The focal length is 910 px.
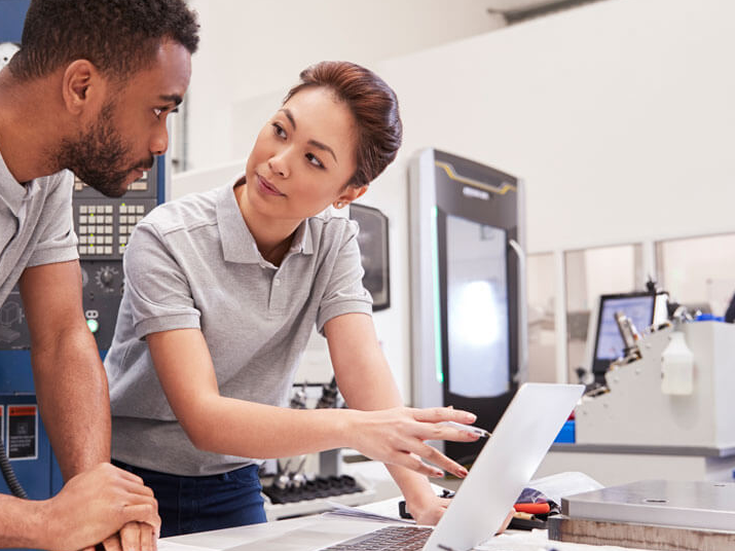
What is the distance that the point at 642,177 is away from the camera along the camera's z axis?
6284mm

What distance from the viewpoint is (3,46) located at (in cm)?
188

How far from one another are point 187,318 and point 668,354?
1.81 metres

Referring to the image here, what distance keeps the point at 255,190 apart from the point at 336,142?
16cm

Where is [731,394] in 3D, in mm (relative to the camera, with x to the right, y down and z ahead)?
(1107, 362, 2887)

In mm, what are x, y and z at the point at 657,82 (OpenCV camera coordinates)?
(1934, -1293, 6277)

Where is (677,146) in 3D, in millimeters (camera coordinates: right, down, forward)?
(2028, -847, 6159)

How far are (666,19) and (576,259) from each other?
5.64 ft

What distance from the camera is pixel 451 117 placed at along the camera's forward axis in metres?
7.21

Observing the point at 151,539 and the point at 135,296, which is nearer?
the point at 151,539

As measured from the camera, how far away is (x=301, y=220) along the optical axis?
1.58 metres

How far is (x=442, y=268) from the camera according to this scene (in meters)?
3.10

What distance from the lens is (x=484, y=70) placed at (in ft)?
23.2

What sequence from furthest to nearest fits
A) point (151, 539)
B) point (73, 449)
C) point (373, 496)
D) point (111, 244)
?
1. point (373, 496)
2. point (111, 244)
3. point (73, 449)
4. point (151, 539)

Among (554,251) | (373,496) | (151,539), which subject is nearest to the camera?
(151,539)

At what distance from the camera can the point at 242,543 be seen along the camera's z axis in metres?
1.20

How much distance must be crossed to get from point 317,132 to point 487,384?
210 centimetres

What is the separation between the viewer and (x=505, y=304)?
362cm

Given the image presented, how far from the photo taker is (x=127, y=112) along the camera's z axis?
124 cm

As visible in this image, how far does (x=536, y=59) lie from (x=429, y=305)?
14.0 ft

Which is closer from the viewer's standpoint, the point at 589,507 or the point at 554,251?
the point at 589,507

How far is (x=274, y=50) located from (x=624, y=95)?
8.42 ft

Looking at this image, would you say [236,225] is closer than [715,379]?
Yes
